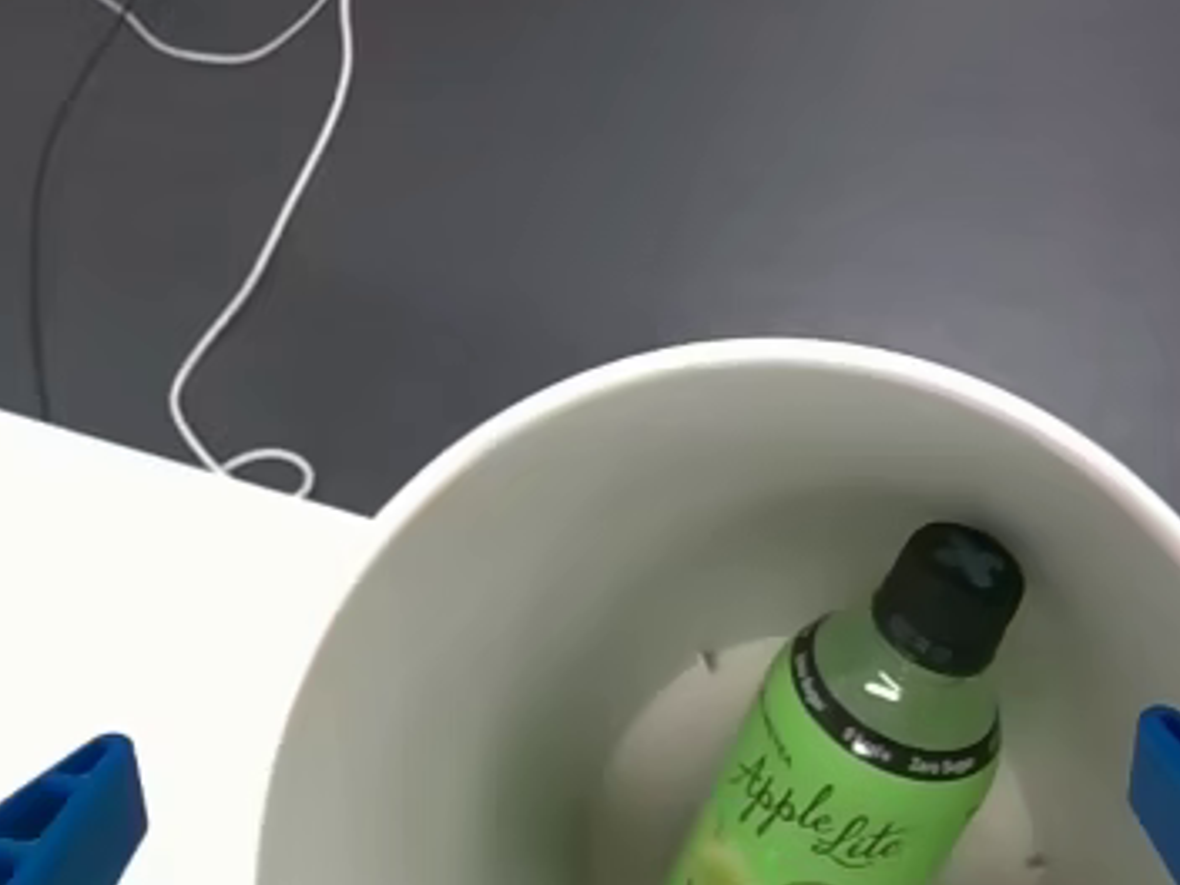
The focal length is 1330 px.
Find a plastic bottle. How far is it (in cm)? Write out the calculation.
Location: (802, 833)
Opposite edges: (722, 770), (936, 873)
Size in the image = sqrt((936 - 722)^2 + (873 - 770)^2) = 237 px
Real size: about 6.0 cm
Depth = focal length * real size / size in the image = 1330 * 6.0 / 237 = 33.7 cm
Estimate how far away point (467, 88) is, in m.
1.432
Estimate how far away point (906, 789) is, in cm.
31.1
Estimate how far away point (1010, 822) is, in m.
0.438
